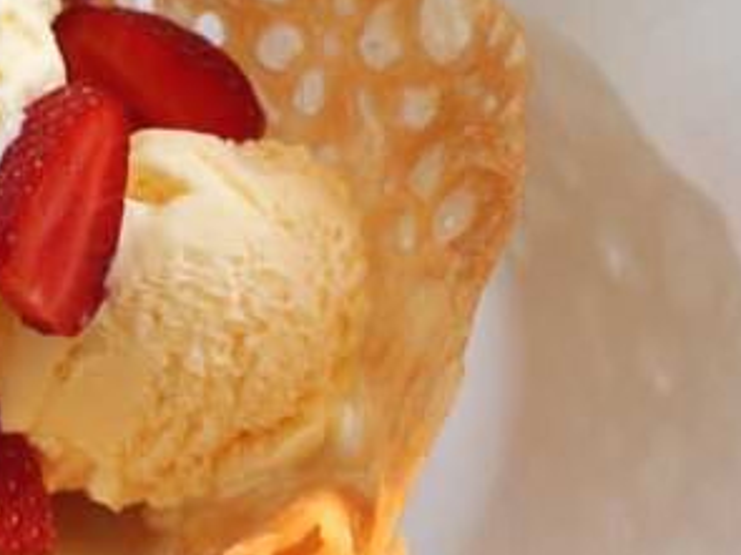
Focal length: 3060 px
Okay, and how long is the second ice cream scoop at (192, 332) (metres)?
0.056 meters
How far away from the viewer does the strawberry slice at (54, 209) sit (metres)?
0.389 meters
